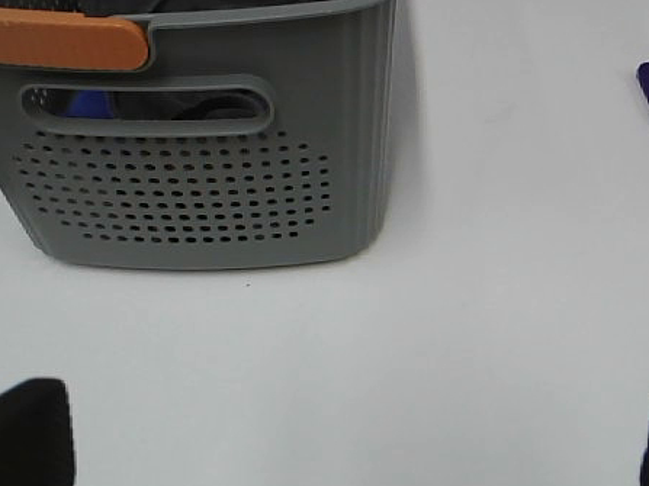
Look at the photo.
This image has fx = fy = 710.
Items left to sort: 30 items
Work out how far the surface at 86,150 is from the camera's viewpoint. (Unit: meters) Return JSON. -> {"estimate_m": 0.378}
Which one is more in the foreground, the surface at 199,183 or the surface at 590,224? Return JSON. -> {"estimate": "surface at 199,183"}
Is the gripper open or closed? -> Open
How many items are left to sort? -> 30 items
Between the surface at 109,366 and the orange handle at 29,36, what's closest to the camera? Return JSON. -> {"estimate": "orange handle at 29,36"}
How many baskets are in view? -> One
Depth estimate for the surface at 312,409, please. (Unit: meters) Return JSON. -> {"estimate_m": 0.393}
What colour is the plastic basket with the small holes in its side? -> Grey
